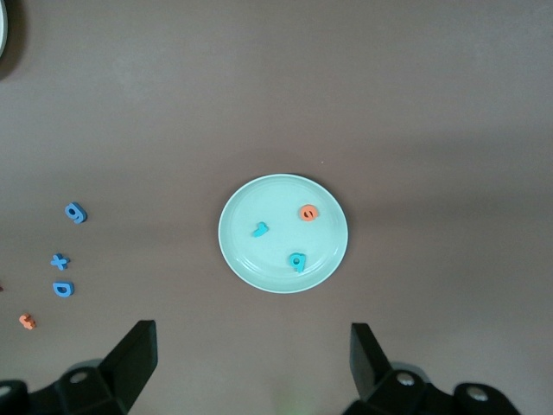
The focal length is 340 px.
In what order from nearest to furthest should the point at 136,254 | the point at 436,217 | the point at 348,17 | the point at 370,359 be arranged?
the point at 370,359, the point at 348,17, the point at 436,217, the point at 136,254

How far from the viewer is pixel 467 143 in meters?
0.472

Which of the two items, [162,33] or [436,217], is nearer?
[162,33]

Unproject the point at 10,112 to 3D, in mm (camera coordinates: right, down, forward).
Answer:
(-408, -146, 504)

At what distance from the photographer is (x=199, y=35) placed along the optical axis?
45.2 centimetres

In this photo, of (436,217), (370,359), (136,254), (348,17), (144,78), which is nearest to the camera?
(370,359)

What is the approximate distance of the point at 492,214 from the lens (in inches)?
19.78

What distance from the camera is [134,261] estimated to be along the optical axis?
0.575 meters

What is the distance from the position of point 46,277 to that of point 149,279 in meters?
0.192

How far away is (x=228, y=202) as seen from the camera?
498 millimetres

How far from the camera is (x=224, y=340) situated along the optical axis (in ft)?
2.027

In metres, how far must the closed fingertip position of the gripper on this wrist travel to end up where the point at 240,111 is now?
0.378

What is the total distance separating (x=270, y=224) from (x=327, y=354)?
27.7 cm

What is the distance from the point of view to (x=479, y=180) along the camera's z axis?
0.488m

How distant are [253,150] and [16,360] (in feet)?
2.132

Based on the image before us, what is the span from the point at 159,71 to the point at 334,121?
259 millimetres

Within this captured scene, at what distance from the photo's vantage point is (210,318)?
60.4 centimetres

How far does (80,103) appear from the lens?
1.615 feet

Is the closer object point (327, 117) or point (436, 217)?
point (327, 117)

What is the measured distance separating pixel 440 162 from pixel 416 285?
0.679 feet

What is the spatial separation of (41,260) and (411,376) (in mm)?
669

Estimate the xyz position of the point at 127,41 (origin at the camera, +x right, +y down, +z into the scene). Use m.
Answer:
(-0.210, -0.233, 0.460)

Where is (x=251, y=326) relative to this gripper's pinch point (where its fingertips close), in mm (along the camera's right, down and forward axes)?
(-37, 153, 439)

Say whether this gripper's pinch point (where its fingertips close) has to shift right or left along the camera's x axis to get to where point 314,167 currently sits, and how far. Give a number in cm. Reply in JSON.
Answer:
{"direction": "right", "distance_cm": 6.5}

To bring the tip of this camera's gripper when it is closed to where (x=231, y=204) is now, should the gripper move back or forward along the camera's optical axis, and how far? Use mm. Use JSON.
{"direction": "forward", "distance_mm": 342}

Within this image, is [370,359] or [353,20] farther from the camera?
[353,20]

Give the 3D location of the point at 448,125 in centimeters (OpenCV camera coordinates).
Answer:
(23.9, -11.7, 46.7)
